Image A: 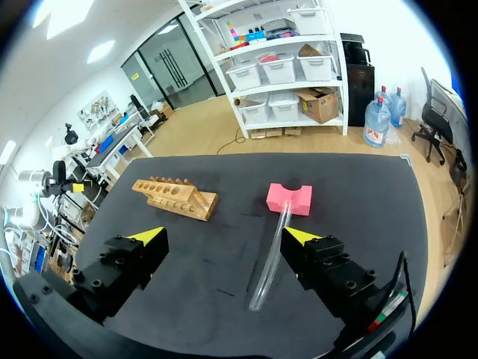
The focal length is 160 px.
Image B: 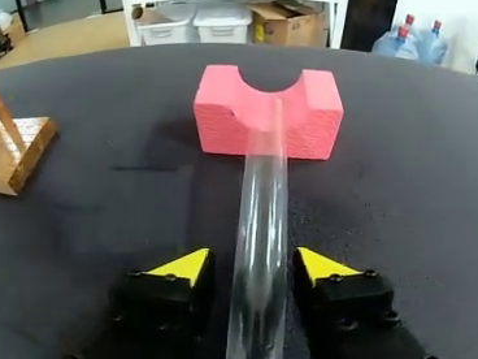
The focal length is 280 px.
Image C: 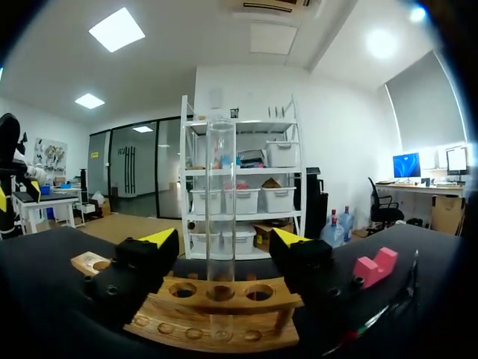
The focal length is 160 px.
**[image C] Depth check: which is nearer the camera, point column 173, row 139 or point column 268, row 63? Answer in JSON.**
{"result": "point column 268, row 63"}

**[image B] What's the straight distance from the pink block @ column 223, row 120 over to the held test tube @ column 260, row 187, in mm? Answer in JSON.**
{"result_mm": 47}

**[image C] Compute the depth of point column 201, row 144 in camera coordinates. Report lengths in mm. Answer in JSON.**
{"result_mm": 1896}

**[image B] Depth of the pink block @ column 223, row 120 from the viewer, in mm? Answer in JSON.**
{"result_mm": 148}

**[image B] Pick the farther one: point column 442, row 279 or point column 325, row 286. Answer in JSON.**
{"result": "point column 442, row 279"}

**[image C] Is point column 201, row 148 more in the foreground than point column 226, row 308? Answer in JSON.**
{"result": false}

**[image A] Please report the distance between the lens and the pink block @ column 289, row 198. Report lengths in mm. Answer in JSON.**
{"result_mm": 272}

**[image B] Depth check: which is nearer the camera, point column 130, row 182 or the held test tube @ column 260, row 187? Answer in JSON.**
{"result": "held test tube @ column 260, row 187"}

